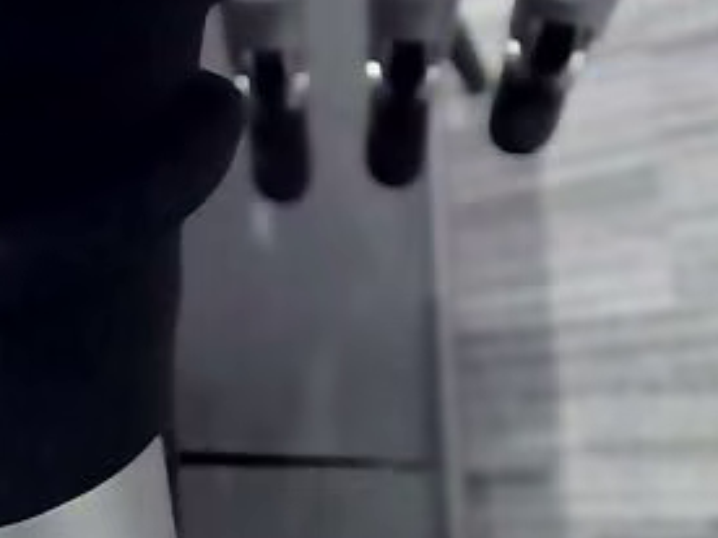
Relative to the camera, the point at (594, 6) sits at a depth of 116 millimetres.
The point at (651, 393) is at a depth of 541 millimetres.
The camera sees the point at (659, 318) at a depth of 547 millimetres.
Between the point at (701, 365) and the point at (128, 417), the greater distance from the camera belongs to the point at (701, 365).
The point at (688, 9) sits 571 millimetres from the camera.
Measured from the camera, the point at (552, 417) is 573 millimetres away.
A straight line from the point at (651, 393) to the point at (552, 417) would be 72 millimetres long.
